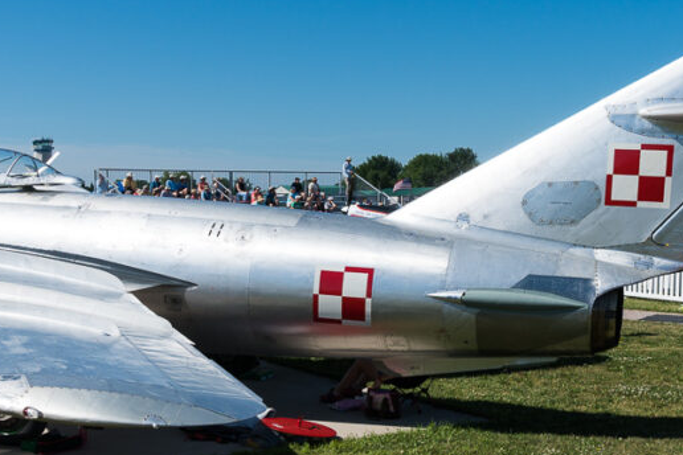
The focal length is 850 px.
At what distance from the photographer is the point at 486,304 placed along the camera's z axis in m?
7.68

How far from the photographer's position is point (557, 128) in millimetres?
8303

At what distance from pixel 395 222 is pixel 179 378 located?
3543 mm

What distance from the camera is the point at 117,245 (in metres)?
8.82

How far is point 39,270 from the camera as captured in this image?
8663 mm

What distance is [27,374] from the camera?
5.11 m

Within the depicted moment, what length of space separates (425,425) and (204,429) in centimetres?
236

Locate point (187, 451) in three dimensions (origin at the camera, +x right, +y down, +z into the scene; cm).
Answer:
(-147, 214, 799)

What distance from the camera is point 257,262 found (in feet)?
27.3

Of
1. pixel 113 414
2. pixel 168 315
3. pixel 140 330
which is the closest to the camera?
pixel 113 414

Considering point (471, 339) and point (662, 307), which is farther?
point (662, 307)

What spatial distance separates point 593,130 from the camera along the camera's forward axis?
8.19m

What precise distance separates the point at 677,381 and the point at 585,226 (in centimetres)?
442

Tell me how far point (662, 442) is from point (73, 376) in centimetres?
592

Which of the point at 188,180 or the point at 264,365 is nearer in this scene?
the point at 264,365

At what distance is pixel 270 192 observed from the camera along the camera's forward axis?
71.8 ft

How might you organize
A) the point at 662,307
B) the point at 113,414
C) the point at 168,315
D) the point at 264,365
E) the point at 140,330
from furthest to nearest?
the point at 662,307
the point at 264,365
the point at 168,315
the point at 140,330
the point at 113,414

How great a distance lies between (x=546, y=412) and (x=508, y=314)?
259 centimetres

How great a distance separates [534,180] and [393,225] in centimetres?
143

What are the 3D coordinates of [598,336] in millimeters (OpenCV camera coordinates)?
(2323, 991, 7628)

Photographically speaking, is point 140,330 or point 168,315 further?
point 168,315

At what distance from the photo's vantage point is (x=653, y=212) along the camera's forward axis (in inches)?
316

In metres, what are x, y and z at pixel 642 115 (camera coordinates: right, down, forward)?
(2.83, -1.04, 8.05)
